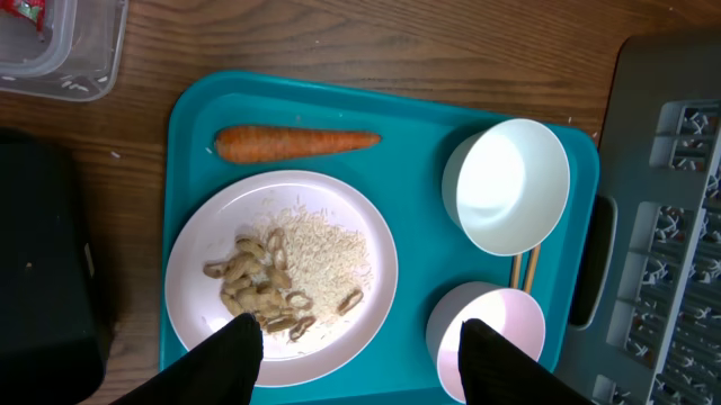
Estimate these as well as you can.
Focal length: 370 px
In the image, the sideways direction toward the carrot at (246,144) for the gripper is left.
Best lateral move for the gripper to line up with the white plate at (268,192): left.
